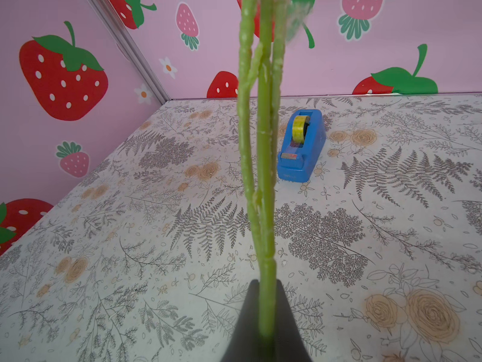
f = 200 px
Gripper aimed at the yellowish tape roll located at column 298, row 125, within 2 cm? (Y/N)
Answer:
N
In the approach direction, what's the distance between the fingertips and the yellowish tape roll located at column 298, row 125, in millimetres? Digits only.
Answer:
257
